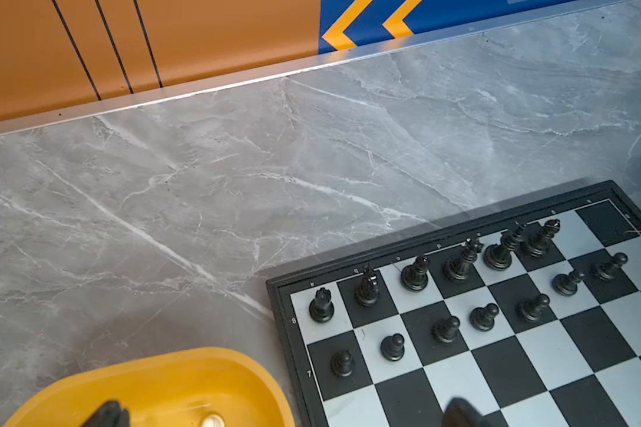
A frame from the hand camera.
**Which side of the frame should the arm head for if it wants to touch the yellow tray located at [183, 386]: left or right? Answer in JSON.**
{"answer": "left"}

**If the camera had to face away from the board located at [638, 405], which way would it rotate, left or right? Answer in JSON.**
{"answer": "left"}

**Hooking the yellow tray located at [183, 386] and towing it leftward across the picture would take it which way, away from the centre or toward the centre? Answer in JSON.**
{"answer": "away from the centre"}

